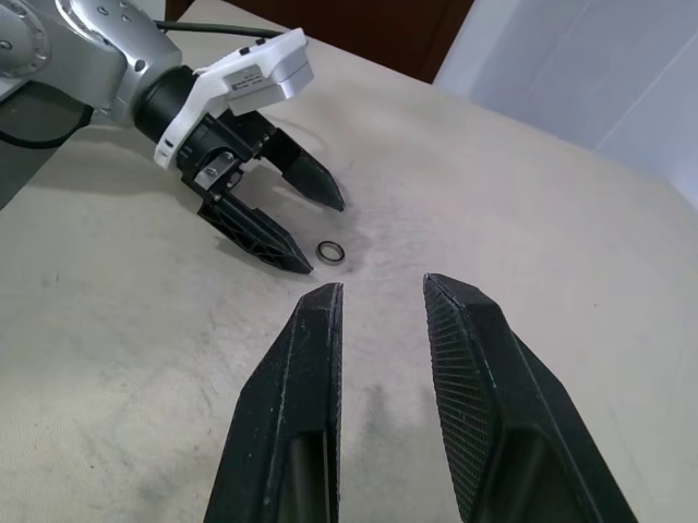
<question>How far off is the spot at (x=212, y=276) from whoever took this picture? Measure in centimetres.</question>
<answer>I'd say 25.1 cm.</answer>
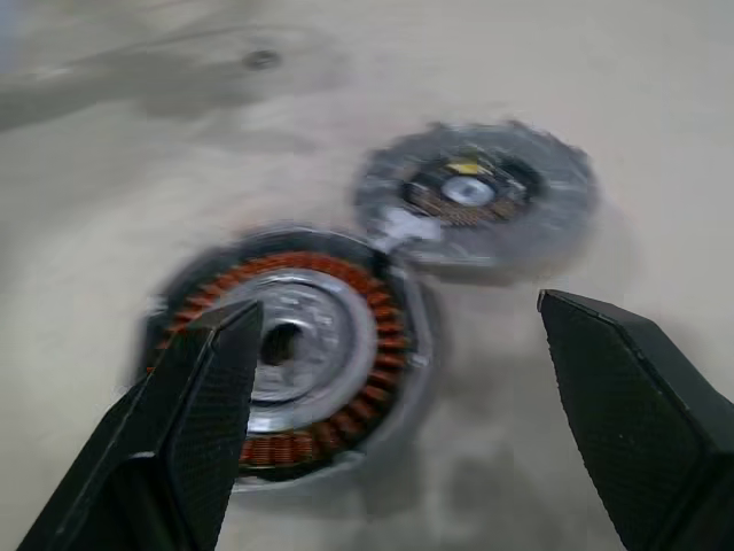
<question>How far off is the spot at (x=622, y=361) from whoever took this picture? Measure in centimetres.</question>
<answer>I'd say 7.2 cm.</answer>
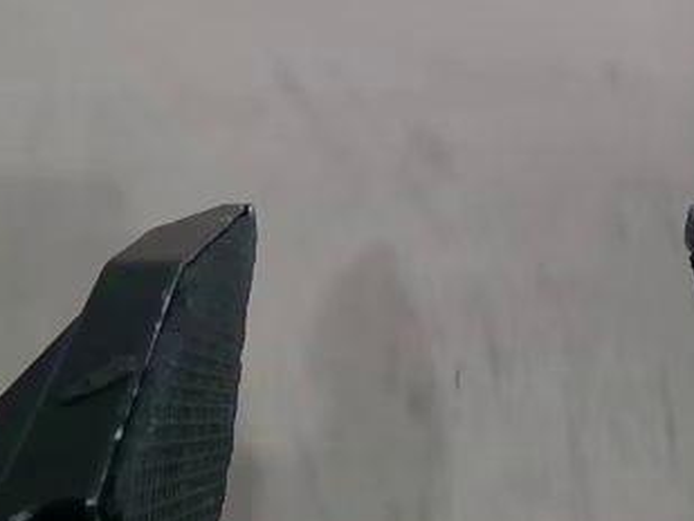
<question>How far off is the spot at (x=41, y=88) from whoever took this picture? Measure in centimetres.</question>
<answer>I'd say 17.2 cm.</answer>
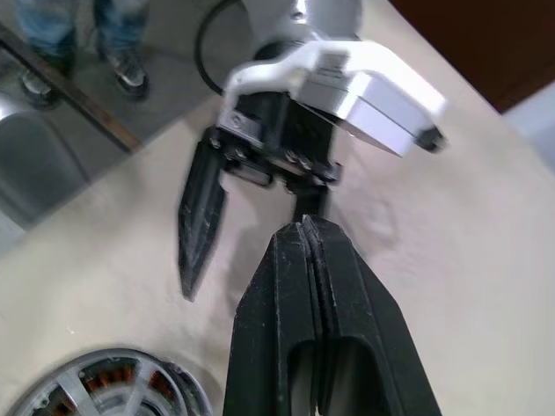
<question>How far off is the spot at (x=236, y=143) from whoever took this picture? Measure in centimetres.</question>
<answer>I'd say 15.9 cm.</answer>
